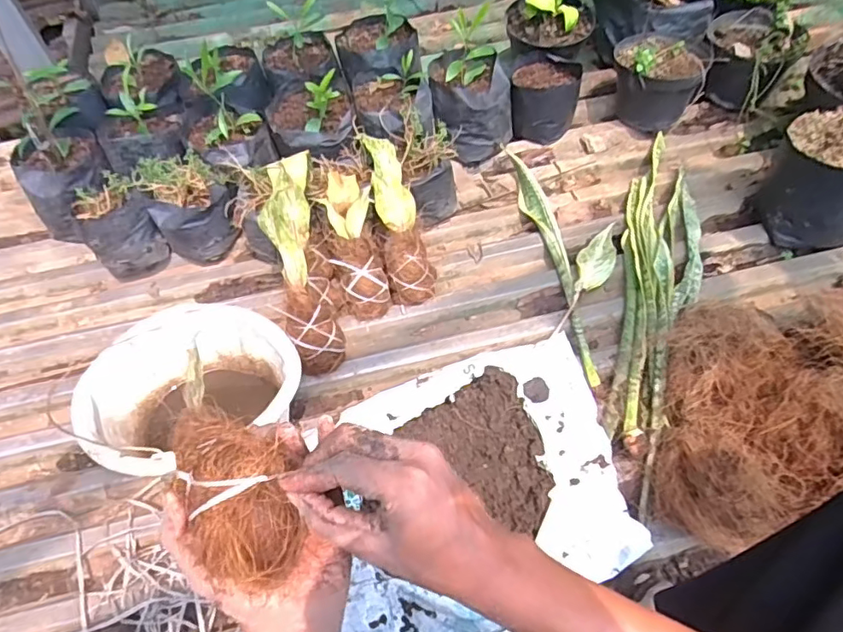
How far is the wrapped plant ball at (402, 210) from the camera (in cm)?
90.5
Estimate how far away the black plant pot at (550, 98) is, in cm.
110.9
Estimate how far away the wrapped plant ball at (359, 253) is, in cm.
88.4
